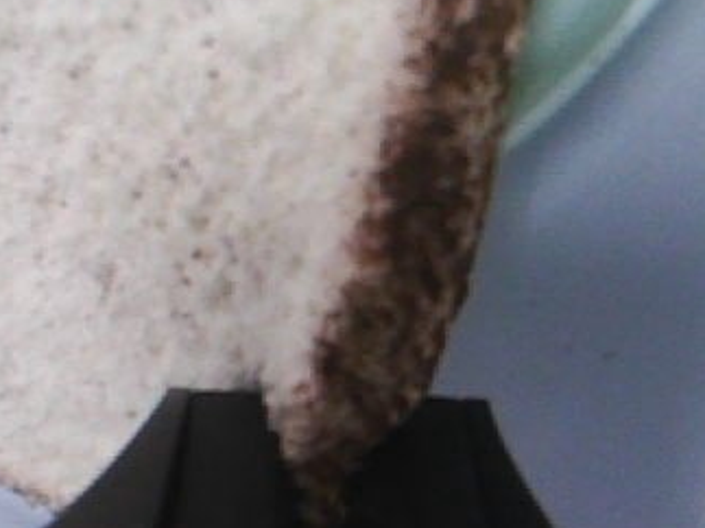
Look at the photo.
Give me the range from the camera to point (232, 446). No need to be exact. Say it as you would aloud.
ten centimetres
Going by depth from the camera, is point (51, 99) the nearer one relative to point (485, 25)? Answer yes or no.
no
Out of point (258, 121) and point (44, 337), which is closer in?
point (258, 121)
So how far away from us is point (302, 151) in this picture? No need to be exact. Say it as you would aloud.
eleven centimetres
